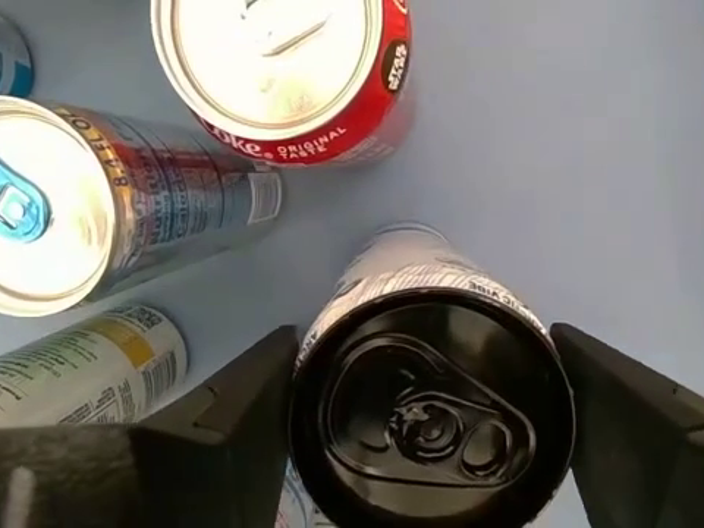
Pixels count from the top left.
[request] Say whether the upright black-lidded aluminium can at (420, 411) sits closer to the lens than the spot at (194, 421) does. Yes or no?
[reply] No.
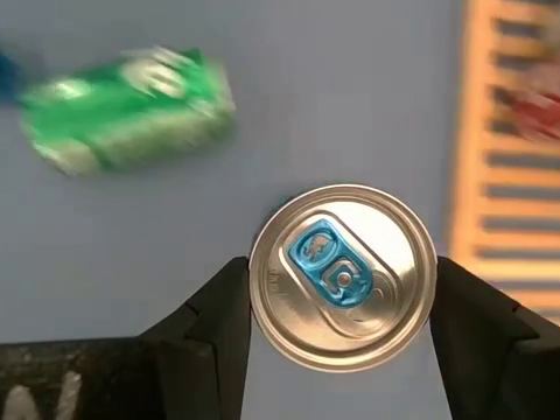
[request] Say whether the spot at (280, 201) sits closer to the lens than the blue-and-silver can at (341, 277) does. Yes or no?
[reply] No.
